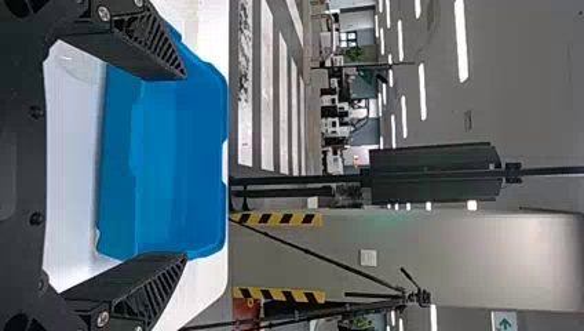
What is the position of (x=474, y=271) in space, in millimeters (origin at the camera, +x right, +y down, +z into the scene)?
(1352, 813, 2255)

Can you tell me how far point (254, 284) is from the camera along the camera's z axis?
8.409ft

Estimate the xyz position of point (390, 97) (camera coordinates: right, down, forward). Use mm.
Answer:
(2375, -1692, 7560)

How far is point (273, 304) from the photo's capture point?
2.895 m

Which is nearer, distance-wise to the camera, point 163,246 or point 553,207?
point 163,246

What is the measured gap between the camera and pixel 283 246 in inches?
100.72

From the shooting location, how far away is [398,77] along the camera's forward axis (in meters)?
7.297

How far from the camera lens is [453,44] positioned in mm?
4818

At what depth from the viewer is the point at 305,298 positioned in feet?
8.083

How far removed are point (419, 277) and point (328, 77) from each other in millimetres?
6100

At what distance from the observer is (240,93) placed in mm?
2933

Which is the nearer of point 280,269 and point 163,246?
point 163,246

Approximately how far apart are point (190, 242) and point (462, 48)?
4974 mm

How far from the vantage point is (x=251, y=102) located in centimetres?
327.0

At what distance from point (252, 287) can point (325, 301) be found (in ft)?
2.105

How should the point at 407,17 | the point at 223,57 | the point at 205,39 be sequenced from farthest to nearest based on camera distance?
the point at 407,17 > the point at 223,57 > the point at 205,39

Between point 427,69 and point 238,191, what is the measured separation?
5.402 meters

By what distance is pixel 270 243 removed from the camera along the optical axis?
2.584 metres

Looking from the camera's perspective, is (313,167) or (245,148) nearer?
(245,148)

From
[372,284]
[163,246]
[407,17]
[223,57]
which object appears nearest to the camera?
[163,246]

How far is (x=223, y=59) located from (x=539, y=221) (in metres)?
2.546

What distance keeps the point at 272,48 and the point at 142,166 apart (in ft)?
13.194

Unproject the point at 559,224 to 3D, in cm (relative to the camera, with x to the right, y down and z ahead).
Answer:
(192.4, 43.9, 216.9)
